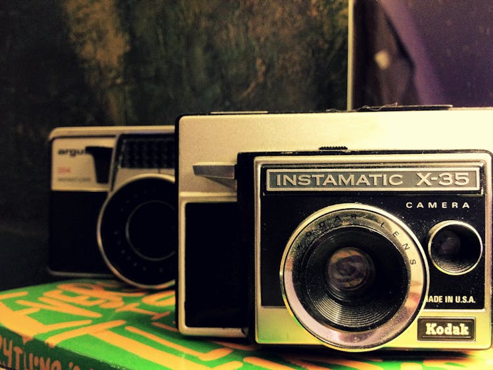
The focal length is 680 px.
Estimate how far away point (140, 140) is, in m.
0.275
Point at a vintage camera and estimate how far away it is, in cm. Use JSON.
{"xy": [114, 204], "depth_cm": 26.6}
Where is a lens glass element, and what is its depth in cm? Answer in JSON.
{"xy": [350, 272], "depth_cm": 19.9}
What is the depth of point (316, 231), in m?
0.189
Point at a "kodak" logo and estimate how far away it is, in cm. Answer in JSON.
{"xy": [446, 328], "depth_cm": 19.0}
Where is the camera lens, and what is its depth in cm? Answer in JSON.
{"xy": [353, 276], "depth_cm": 19.8}
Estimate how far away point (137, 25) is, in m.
0.324
